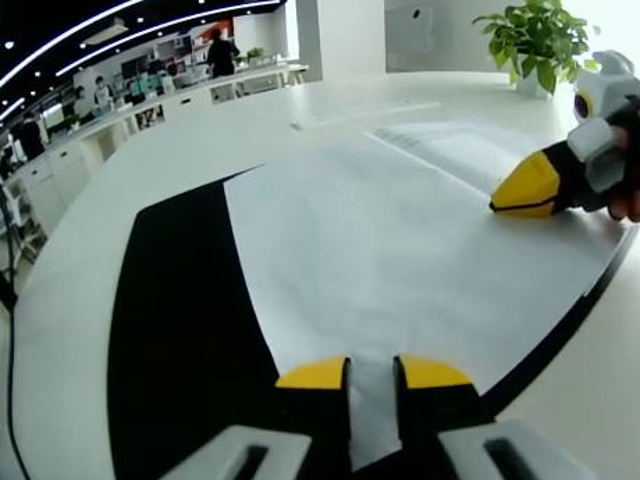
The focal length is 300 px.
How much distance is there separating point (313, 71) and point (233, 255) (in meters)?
2.92

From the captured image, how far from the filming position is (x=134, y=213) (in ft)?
0.97

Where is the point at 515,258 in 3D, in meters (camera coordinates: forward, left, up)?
(0.146, -0.115, -0.012)

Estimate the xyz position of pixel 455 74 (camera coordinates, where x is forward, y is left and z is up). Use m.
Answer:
(0.963, -0.529, 0.680)

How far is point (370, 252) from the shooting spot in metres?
0.18

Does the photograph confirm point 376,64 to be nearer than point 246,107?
No

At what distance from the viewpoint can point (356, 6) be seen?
2157 mm

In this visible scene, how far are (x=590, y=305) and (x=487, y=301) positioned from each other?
72mm

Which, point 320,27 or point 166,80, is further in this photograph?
point 166,80

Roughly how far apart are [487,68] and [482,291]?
289.9 centimetres

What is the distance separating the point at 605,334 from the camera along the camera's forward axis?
9.5 cm

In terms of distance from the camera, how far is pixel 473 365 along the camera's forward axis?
10.7cm

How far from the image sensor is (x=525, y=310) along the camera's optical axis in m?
0.12

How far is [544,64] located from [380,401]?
85.6 cm

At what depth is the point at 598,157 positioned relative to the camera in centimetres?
11.4

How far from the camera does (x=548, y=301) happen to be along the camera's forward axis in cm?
11.8

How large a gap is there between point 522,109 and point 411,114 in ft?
0.93

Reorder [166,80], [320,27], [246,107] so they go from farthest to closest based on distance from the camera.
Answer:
[166,80] > [320,27] > [246,107]

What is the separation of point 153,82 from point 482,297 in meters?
5.93

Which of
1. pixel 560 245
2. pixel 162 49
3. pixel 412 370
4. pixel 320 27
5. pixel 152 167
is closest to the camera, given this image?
pixel 412 370

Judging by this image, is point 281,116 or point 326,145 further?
point 281,116

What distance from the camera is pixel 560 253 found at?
0.452 feet

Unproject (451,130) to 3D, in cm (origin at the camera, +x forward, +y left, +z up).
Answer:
(33.4, -16.7, 14.3)
